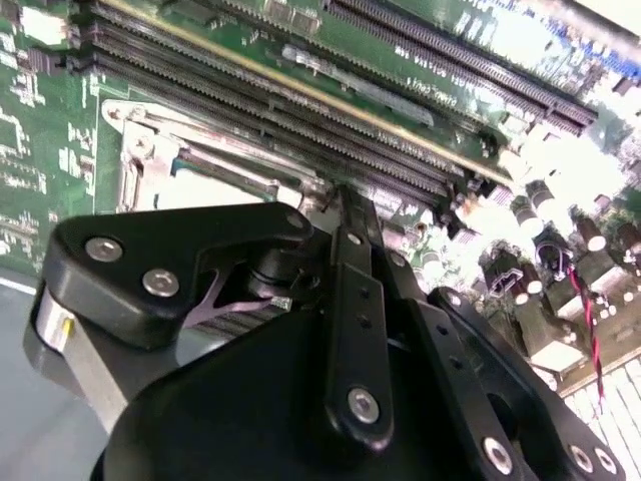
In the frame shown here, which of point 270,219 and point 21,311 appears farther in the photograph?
point 21,311

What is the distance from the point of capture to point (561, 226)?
0.158 meters

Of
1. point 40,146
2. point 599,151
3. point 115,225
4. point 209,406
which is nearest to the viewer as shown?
point 209,406

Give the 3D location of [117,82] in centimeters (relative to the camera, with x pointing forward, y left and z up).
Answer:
(14.0, 7.2, 5.5)

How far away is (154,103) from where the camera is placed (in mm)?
143

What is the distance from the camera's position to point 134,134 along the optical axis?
0.483 ft

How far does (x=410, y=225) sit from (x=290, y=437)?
0.118 m

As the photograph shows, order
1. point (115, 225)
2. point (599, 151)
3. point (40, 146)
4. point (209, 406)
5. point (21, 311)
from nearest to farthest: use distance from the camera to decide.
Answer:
point (209, 406) → point (115, 225) → point (599, 151) → point (40, 146) → point (21, 311)

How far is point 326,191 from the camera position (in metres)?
0.155

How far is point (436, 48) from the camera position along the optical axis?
4.44 inches

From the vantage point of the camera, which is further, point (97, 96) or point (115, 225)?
point (97, 96)

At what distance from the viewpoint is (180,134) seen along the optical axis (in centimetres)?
14.7

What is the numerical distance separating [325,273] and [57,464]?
0.510 ft

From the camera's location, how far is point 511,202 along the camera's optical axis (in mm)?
153

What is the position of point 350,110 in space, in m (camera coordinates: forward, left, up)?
(0.132, -0.010, 0.042)

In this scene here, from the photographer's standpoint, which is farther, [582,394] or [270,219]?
[582,394]

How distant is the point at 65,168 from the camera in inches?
6.56

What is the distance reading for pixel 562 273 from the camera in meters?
0.148

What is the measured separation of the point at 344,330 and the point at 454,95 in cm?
9.2

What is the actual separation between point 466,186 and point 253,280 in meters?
0.083

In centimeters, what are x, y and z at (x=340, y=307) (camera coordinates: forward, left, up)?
(8.5, -0.4, -1.5)

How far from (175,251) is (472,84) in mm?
104

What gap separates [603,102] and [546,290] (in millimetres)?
85
